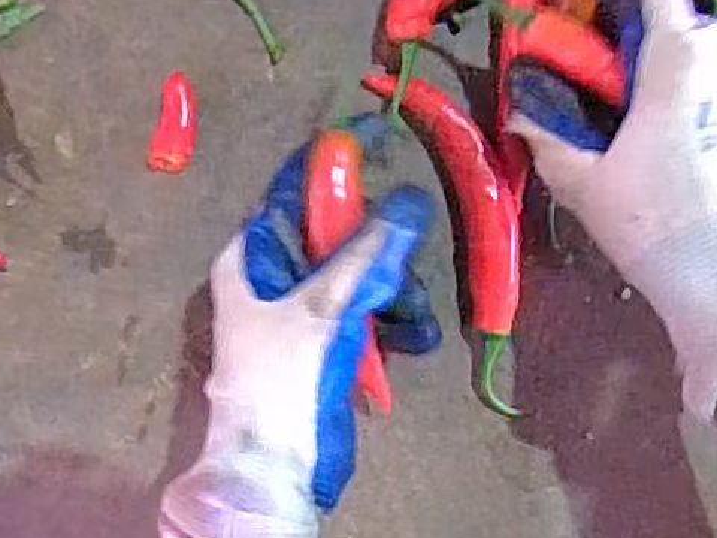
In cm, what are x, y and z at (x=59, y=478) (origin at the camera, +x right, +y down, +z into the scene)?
(-13.9, 9.7, 40.0)

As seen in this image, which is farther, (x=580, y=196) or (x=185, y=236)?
(x=185, y=236)

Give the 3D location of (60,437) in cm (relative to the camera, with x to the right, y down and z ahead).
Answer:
(-13.7, 7.8, 39.8)

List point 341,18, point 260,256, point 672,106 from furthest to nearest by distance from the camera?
point 341,18, point 260,256, point 672,106

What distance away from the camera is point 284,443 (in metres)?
0.292

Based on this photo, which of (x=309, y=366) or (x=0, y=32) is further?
(x=0, y=32)

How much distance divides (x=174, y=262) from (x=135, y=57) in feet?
0.298

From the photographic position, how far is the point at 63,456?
1.308 ft

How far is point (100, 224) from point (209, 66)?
0.086 metres

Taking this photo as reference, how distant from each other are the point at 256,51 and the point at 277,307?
133 mm

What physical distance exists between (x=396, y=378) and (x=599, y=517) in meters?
0.109

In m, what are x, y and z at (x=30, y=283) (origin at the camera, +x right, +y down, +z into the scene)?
(-0.149, 0.006, 0.391)

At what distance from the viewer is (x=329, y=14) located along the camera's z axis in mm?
372

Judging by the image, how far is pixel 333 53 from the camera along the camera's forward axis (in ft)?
1.226

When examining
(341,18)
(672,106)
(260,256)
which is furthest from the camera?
(341,18)

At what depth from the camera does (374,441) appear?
1.293ft

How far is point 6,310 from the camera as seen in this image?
392 mm

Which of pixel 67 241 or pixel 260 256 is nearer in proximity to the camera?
pixel 260 256

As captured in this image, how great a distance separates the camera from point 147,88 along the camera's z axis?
1.240 ft

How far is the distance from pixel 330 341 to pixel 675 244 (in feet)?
0.382

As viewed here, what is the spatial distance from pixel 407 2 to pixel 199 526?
214 millimetres

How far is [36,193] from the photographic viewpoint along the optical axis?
0.385 meters

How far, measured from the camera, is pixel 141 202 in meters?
0.384
